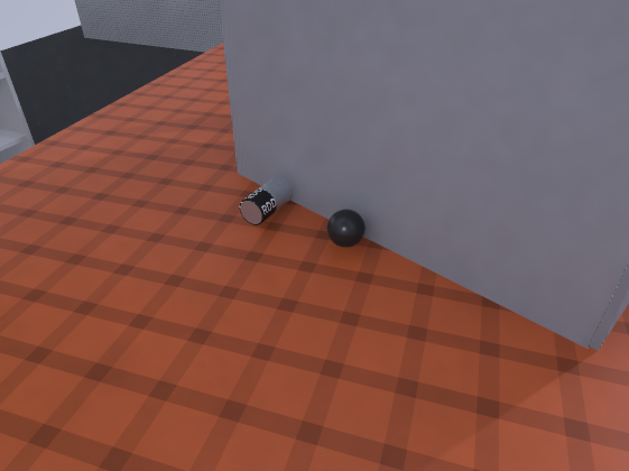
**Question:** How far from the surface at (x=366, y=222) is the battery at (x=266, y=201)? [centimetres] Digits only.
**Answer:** 11.3

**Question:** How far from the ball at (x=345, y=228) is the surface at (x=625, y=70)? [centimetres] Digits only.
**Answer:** 26.0

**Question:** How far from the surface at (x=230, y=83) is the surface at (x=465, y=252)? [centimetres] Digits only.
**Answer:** 33.7

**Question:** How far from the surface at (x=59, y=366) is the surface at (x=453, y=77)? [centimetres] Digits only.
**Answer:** 38.4

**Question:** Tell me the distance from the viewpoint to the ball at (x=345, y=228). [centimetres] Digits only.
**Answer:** 48.5

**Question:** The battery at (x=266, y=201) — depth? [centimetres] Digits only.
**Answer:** 53.6

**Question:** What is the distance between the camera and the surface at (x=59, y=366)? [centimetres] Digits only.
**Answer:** 38.1

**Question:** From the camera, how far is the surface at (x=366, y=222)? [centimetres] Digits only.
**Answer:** 51.5

